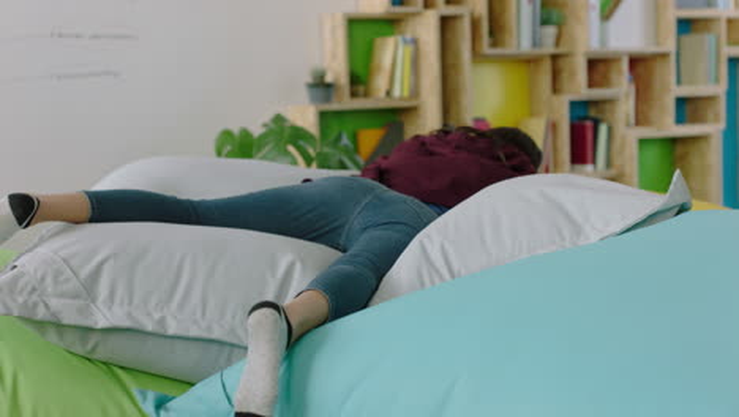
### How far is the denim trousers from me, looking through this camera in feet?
Maybe 11.1 feet.

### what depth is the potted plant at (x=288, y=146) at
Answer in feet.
Roughly 16.6 feet from the viewpoint.

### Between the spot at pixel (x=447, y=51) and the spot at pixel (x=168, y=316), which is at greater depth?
The spot at pixel (x=447, y=51) is further.

